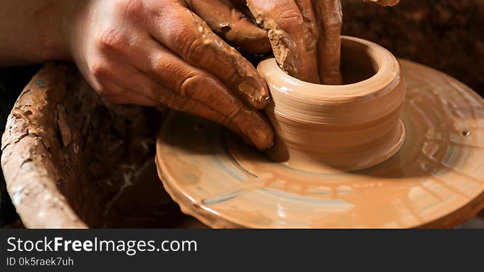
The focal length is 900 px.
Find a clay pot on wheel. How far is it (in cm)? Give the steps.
Pixel: (338, 111)
Edges: (266, 152), (404, 84)
Apparent span = √((404 - 266)² + (152 - 84)²) = 154 px
Actual span ≈ 12.3 cm
Distance from the camera = focal length · actual span / apparent span = 900 · 12.3 / 154 = 71.9 cm
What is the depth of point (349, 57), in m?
0.797
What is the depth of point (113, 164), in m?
0.900
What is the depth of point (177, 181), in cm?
71.7
